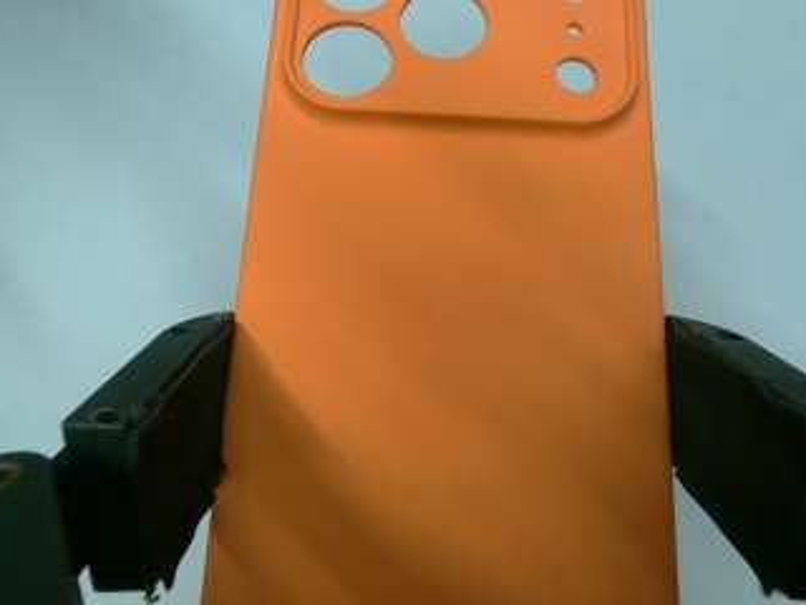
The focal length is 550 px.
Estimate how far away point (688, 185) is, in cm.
19.1
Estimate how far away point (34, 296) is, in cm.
18.0
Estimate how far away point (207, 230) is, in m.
0.19
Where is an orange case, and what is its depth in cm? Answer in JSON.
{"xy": [447, 429], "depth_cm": 8.3}
